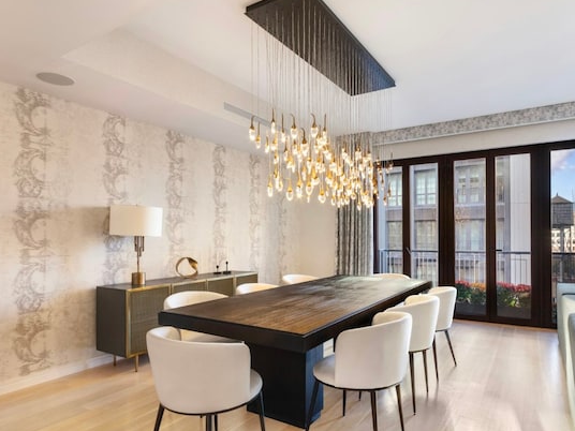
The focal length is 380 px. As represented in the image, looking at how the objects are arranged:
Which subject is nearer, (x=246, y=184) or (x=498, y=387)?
(x=498, y=387)

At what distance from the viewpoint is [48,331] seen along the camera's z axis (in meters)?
3.31

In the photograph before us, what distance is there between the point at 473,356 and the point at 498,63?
283 centimetres

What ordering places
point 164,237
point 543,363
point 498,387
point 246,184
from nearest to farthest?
point 498,387 < point 543,363 < point 164,237 < point 246,184

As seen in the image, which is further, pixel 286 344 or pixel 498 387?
pixel 498 387

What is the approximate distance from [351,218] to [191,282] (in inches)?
115

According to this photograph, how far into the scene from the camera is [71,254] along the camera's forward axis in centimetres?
349

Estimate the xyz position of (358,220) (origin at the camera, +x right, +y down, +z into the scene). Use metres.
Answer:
(1.13, 0.08, 5.95)

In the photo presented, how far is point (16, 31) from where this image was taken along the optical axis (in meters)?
2.36

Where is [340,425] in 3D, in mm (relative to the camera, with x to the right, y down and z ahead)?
(340, 1335, 2406)

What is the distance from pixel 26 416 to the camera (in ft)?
8.63

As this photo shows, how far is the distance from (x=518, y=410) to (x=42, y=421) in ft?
10.5

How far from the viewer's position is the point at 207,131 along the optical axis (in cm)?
448

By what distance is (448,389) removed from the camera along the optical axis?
2898 millimetres

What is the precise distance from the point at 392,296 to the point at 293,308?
0.90 m

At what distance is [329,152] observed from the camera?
3.30 metres

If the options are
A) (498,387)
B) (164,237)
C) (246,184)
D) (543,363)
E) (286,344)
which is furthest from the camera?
(246,184)

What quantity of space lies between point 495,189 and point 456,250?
1.00m

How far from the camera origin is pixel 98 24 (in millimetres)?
2314

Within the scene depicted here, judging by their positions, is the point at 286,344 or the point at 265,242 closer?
the point at 286,344

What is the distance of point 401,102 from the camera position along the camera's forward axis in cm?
459

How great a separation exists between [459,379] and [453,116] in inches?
136

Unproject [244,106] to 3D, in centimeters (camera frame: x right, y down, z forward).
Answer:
(-48, -121, 428)
